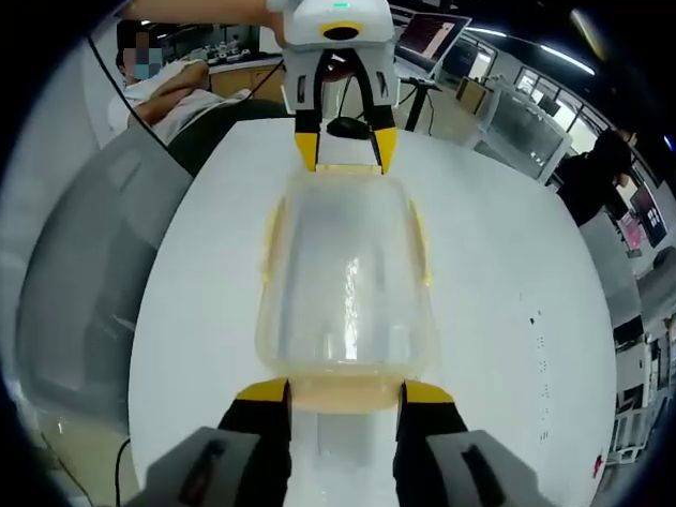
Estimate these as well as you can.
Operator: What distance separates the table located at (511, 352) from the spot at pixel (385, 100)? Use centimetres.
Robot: About 33.9 cm
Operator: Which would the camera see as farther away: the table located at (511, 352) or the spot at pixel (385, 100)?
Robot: The table located at (511, 352)
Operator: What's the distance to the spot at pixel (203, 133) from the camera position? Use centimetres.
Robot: About 63.0 cm
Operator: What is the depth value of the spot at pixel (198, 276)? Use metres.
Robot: About 0.246 m
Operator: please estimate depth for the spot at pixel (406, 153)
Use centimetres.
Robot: About 43.2 cm
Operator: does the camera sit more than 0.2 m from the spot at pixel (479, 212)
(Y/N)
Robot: Y
